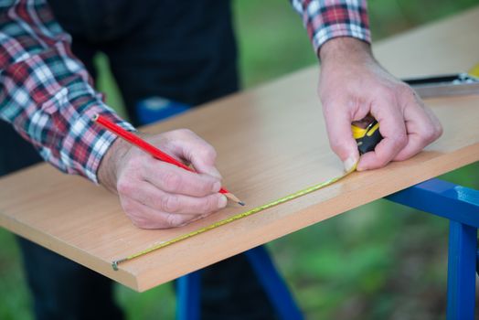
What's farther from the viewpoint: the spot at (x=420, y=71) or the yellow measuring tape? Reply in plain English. Between the spot at (x=420, y=71) and the yellow measuring tape, the one lying at greater depth is the spot at (x=420, y=71).
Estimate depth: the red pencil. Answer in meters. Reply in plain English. The z-distance from the camera to the red pencil is 1.22 m.
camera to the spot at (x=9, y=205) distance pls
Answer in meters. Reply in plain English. In camera coordinates, the spot at (x=9, y=205) has a depth of 1.39 m.
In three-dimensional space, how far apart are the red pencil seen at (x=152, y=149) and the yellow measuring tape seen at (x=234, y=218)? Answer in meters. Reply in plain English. Straight-line distance, the red pencil seen at (x=152, y=149) to the yellow measuring tape seen at (x=234, y=218): 0.11 m.
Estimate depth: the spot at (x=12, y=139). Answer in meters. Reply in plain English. The spot at (x=12, y=139) sits 1.77 m from the camera.
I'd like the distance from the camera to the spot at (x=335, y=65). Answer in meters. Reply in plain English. The spot at (x=335, y=65) sits 1.35 m from the camera.
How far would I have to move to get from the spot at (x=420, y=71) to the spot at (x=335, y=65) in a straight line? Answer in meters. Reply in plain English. A string stretched from the spot at (x=420, y=71) to the spot at (x=335, y=65) would measure 0.26 m.
